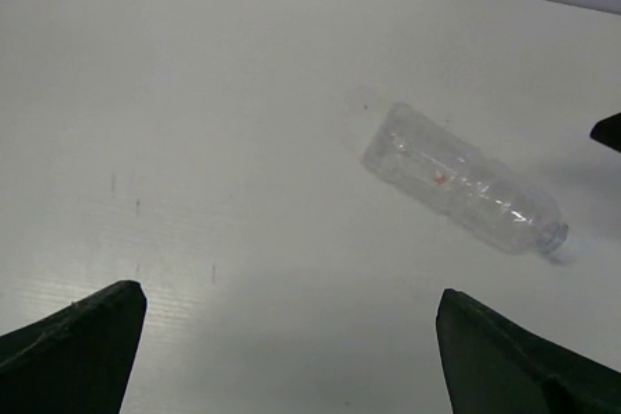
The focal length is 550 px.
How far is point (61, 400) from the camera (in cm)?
10.3
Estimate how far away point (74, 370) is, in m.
0.108
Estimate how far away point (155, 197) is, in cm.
47.3
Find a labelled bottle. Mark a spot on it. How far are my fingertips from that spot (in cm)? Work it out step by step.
Where the fingertips would meet: at (288, 295), depth ≈ 14.9 cm
Labelled bottle: at (414, 152), depth ≈ 51.4 cm
Ahead = object depth − fingertip depth = 51.4 − 14.9 = 36.5 cm
Right of the fingertips ≈ 10.3 cm
Down from the fingertips ≈ -9.3 cm
Straight-line distance = √(ahead² + right² + down²) = √(36.5² + 10.3² + (-9.3)²) = 39.0 cm
